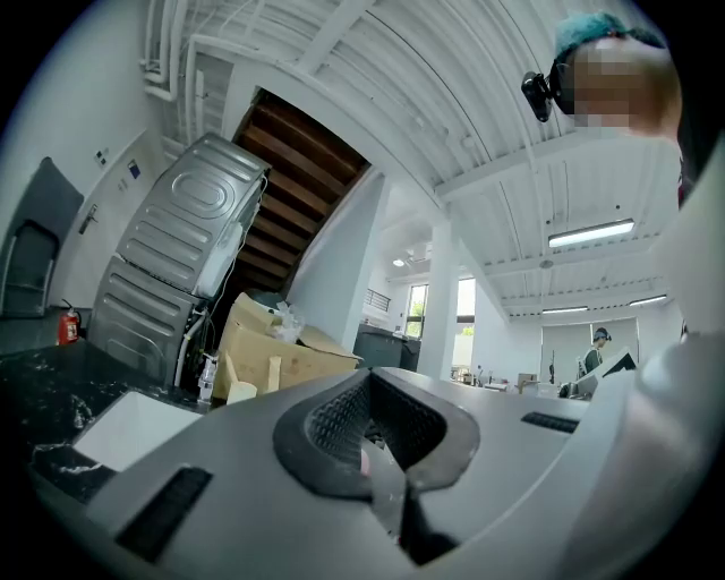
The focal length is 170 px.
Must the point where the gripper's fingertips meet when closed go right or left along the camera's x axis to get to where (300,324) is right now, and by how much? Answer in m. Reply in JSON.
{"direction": "left", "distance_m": 0.307}

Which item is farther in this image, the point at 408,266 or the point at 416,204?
the point at 408,266

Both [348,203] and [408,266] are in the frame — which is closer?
[348,203]

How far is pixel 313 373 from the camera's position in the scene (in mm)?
623

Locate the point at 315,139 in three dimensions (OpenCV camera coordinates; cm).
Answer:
(-44.2, -134.9, 124.6)

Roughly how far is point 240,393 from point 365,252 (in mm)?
1059

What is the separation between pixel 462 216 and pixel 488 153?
0.931m

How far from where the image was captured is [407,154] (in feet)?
4.416

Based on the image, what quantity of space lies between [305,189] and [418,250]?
2039mm

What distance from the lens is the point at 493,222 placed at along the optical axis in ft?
6.333

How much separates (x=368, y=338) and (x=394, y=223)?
1.893 meters

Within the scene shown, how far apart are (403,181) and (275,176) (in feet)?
4.189

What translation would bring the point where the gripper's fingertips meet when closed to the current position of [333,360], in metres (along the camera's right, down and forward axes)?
(-0.134, 0.252, 0.561)

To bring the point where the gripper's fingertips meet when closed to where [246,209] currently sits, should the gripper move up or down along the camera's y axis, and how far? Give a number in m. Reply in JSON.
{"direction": "up", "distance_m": 0.518}

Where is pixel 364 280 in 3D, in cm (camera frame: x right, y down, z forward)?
(0.2, -4.7, 116.1)

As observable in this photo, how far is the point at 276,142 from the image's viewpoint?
1214 millimetres

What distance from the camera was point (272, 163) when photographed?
1.357 metres

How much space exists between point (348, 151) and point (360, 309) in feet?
5.133

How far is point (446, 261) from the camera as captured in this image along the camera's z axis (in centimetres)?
166.3

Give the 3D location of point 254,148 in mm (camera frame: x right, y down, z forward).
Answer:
(-1030, -1303, 1180)

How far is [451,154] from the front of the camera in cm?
131.8

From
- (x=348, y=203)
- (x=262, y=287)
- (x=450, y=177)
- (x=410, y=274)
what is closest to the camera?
(x=450, y=177)

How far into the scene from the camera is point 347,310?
1080 millimetres

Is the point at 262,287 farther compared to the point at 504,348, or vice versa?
the point at 504,348

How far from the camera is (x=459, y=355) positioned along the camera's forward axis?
15.446 ft

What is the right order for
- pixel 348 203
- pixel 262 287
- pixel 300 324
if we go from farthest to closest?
pixel 262 287
pixel 348 203
pixel 300 324

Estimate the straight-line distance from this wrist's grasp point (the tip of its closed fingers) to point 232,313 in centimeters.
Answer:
81.2
